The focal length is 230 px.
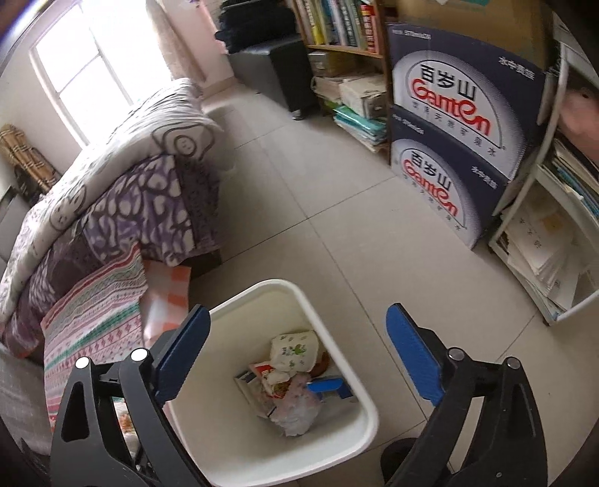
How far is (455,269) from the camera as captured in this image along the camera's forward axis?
1.540ft

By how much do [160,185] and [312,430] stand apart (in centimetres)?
56.0

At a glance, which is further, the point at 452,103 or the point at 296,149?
the point at 296,149

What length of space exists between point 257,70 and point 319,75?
1.493 feet

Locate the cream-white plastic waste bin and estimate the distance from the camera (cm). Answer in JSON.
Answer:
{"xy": [369, 406], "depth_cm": 17.1}

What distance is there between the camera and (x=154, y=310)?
1.044 feet

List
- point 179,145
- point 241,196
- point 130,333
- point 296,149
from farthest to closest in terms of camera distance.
1. point 296,149
2. point 241,196
3. point 179,145
4. point 130,333

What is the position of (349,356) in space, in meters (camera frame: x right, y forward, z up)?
(0.104, 0.440, -0.234)

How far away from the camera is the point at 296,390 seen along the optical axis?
0.369 metres

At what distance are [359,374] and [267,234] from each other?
1.460ft

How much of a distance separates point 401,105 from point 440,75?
171 millimetres

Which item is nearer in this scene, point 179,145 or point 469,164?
point 469,164

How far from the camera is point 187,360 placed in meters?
0.078

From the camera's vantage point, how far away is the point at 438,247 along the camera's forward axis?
512 mm

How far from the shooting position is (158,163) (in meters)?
0.390

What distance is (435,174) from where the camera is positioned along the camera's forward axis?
0.483 meters

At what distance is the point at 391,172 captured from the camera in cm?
68.2

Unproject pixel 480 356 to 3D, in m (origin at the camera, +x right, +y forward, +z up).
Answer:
(0.400, 0.348, -0.246)
